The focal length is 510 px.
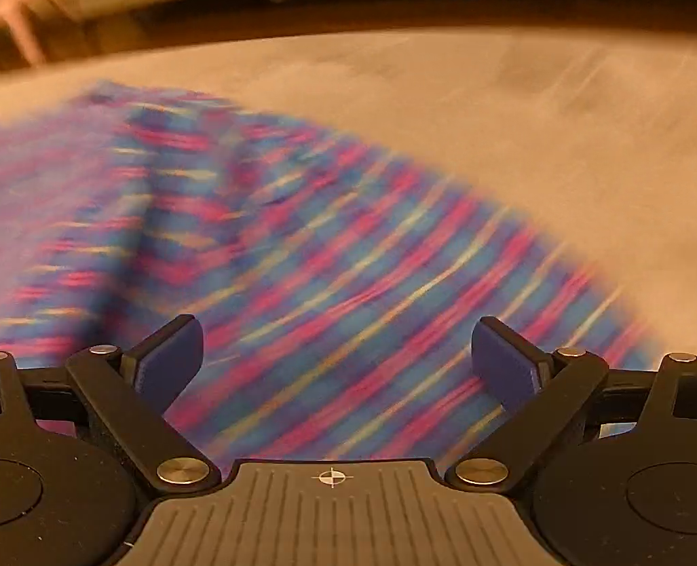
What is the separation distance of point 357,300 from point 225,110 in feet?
0.46

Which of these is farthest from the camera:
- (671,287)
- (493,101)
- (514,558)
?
(493,101)

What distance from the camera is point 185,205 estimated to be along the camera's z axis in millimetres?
219

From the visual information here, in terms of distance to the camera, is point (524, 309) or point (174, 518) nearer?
point (174, 518)

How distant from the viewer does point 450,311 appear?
181 millimetres

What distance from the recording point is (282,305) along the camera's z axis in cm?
19.5

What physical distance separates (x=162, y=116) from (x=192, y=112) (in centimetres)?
1.8

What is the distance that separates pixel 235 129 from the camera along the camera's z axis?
0.24m

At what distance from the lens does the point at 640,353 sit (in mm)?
156

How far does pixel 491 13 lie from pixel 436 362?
4.097 ft

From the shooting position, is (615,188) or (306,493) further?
(615,188)

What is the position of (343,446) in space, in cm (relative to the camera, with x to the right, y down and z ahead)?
(-0.2, 5.4, 16.0)

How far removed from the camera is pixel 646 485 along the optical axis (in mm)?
57

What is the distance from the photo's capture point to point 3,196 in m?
0.26

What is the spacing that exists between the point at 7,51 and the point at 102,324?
8.124 ft

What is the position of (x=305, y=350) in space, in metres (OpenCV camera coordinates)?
(-0.015, 0.024, 0.180)

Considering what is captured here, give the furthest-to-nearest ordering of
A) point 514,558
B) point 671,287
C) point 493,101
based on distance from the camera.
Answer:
point 493,101 > point 671,287 > point 514,558

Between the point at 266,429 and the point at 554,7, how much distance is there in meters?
1.34

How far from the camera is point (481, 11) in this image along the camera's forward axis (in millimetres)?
1151

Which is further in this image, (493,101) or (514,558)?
(493,101)

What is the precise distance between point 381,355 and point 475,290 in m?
0.04

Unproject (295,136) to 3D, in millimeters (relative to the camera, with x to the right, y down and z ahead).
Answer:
(-26, -72, 240)

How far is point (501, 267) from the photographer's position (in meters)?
0.19
